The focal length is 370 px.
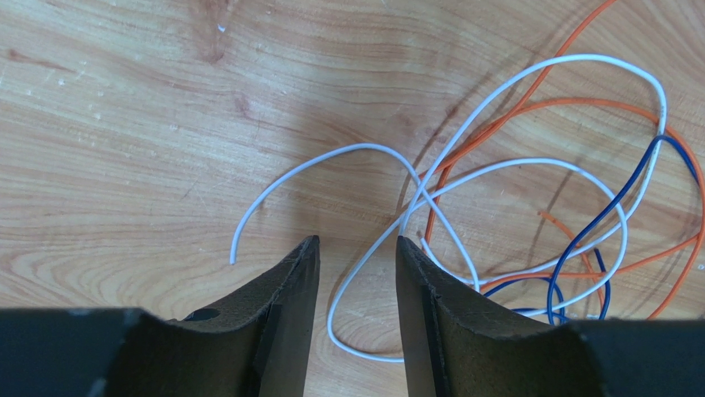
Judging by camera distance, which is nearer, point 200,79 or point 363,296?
point 200,79

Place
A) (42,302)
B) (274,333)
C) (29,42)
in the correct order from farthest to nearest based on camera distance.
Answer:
(42,302) > (29,42) > (274,333)

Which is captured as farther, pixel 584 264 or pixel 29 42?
pixel 584 264

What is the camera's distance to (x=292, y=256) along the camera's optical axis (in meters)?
0.116

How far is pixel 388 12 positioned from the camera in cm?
12.8

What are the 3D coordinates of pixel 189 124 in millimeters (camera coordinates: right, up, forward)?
(-60, 27, 136)

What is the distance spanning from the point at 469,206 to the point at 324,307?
77 mm

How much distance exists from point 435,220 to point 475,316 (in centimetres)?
8.3

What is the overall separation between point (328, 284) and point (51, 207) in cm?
11.3

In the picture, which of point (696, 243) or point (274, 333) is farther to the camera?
point (696, 243)

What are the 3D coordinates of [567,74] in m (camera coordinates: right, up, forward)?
(0.082, 0.047, 0.137)

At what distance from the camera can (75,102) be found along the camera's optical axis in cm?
13.1

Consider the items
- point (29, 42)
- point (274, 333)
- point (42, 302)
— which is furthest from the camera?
point (42, 302)

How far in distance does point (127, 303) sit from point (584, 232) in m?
0.189

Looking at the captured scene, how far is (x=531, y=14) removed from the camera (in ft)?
0.427

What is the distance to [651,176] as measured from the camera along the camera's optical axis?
6.00 inches

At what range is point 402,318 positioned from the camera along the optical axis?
0.121m

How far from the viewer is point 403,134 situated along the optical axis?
141 mm

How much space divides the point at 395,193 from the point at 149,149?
9.5 centimetres

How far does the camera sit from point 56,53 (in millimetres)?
126

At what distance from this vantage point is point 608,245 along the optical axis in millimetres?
162

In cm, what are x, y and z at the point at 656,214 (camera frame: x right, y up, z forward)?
(13.5, -0.7, 15.8)

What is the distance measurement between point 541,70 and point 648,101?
0.157ft
